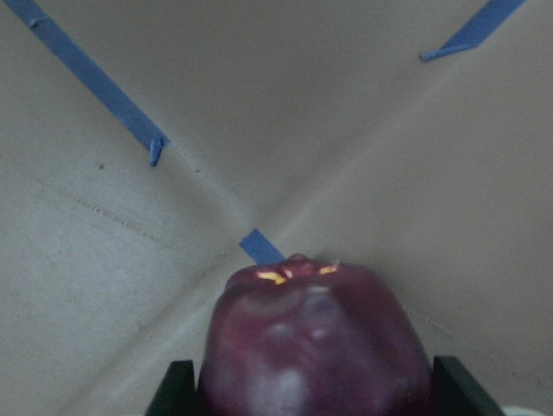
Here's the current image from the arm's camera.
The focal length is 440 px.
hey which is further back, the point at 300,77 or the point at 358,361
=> The point at 300,77
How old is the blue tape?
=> The photo can't show how old the tape is.
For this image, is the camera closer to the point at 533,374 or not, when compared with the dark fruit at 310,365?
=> Nope
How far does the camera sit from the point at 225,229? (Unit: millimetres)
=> 183 mm
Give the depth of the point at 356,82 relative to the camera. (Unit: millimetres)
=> 180 mm
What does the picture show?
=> A shiny, dark purplish-red, fruit-like object sits close to the camera between dark gripper tips, with a pale creased surface and strips of blue tape behind it.
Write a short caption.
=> A glossy dark maroon object is held up close above a pale surface marked with blue tape.
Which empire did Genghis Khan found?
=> Genghis Khan founded the Mongol Empire.
